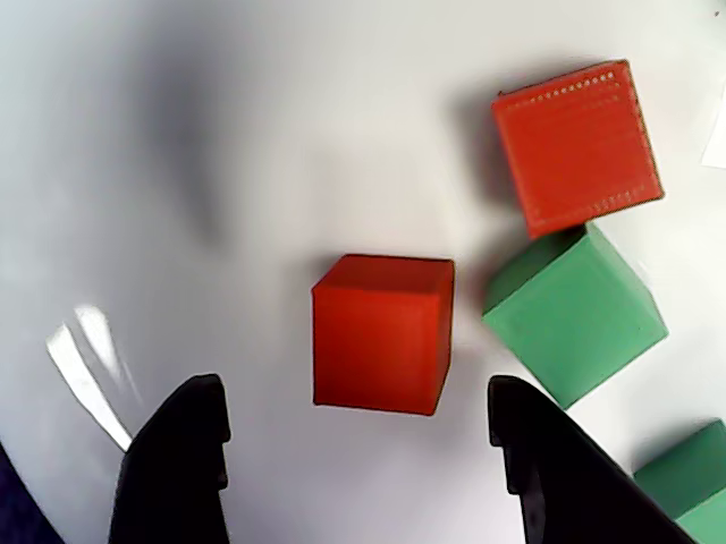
Depth-wise, the spot at pixel (647, 70) or the spot at pixel (266, 269): which comes first? The spot at pixel (647, 70)
Is the spot at pixel (477, 246) out past 19 centimetres from the camera? (Y/N) N
How far is the spot at pixel (703, 179) from me, looking through this camera? Answer in cm. Spell it out. Ten centimetres
What distance separates the spot at pixel (432, 79) from the camera? Answer in cm. Spell it out. Eleven centimetres
What distance separates the spot at pixel (428, 264) from the camera? Answer in cm. Spell it out. Eleven centimetres
